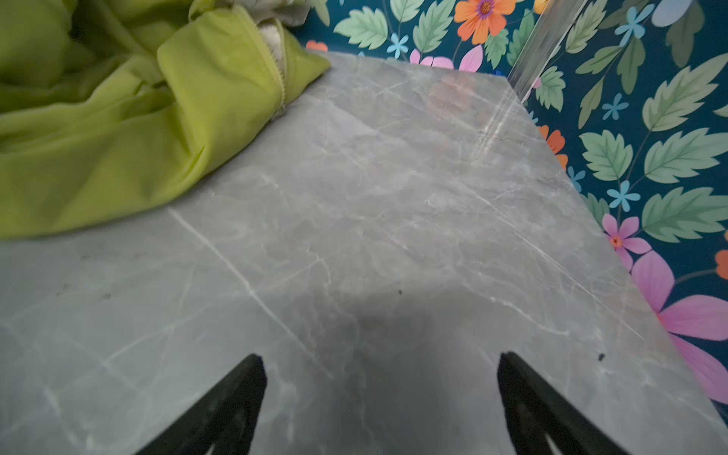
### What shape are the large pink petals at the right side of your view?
Rounded ovals

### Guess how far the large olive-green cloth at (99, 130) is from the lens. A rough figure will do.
Around 15 cm.

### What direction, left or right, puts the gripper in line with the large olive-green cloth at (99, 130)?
Left.

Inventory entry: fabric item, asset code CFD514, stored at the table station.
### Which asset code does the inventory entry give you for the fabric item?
The asset code for the fabric item is CFD514.

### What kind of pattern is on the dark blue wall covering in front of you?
Flowers and leaves

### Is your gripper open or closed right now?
Open

